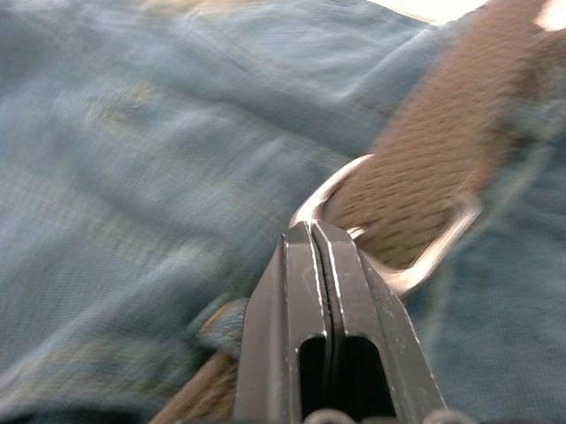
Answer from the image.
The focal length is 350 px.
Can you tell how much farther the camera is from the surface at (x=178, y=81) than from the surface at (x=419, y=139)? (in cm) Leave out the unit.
5.5
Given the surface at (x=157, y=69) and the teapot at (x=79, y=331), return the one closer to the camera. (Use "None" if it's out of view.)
None
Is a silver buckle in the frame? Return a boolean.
true
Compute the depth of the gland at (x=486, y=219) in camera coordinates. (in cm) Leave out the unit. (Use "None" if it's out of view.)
None
